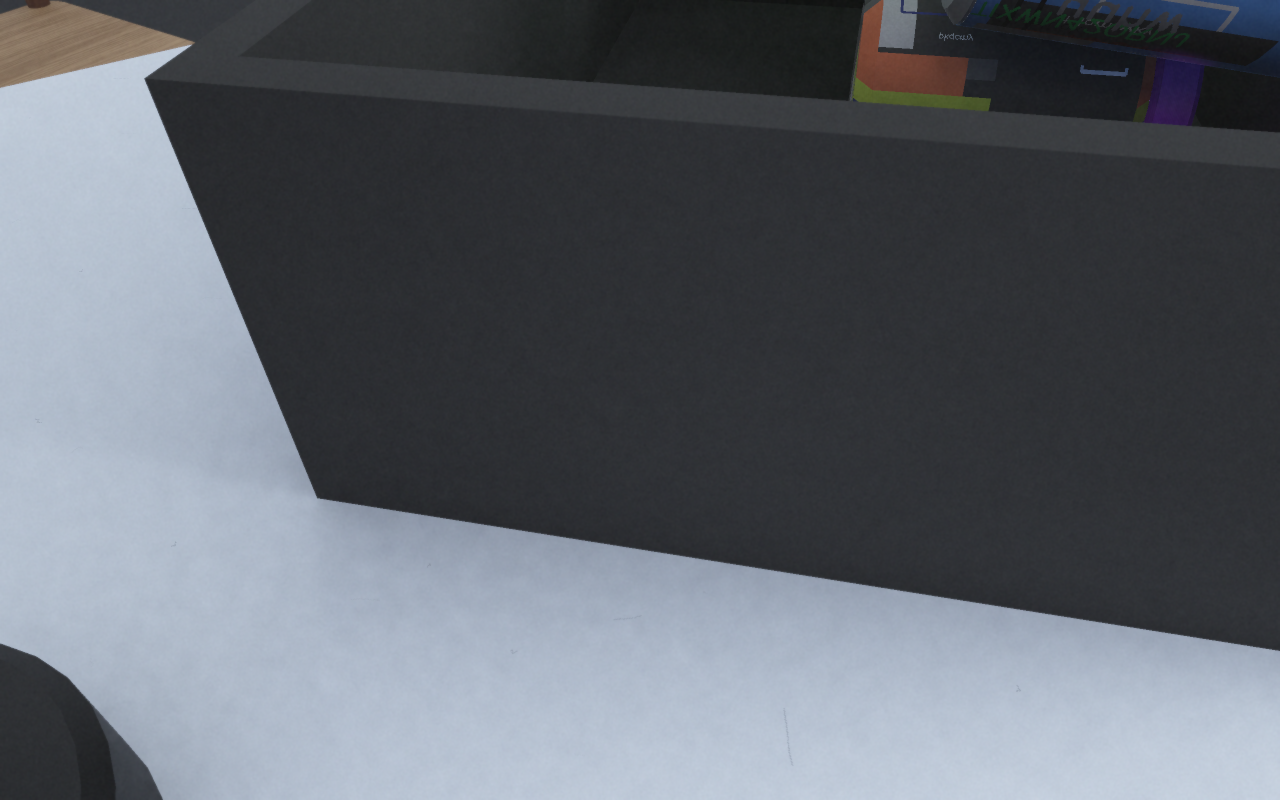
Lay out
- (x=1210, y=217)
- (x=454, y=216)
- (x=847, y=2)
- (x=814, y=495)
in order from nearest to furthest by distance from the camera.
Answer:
1. (x=1210, y=217)
2. (x=454, y=216)
3. (x=814, y=495)
4. (x=847, y=2)

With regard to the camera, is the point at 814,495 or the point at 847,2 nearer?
the point at 814,495

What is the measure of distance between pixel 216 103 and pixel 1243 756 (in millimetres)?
247

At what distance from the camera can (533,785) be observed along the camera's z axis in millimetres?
188

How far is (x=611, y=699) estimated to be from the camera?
202 millimetres

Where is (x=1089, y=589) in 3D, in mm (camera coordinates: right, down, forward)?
(105, 44, 207)

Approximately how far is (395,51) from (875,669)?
19.6cm

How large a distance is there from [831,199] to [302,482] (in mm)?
172

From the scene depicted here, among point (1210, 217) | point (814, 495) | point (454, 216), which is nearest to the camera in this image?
point (1210, 217)

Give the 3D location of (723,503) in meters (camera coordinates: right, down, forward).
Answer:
(0.020, 0.025, 0.213)

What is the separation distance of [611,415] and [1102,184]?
106 mm

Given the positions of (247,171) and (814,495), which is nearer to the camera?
(247,171)

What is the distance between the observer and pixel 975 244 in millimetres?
153

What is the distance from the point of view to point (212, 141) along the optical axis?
0.562ft

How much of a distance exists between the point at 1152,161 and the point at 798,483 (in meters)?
0.096

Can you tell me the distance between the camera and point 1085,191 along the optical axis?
0.468 feet

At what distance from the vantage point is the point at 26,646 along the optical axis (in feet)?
0.705

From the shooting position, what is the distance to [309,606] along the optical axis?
0.727ft

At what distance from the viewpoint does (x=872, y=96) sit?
31.1 centimetres

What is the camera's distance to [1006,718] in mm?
197

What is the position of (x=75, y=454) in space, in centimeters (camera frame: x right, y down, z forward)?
(-16.6, 1.6, 26.1)

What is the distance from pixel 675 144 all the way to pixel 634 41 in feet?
1.146

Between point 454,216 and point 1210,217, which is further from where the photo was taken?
point 454,216
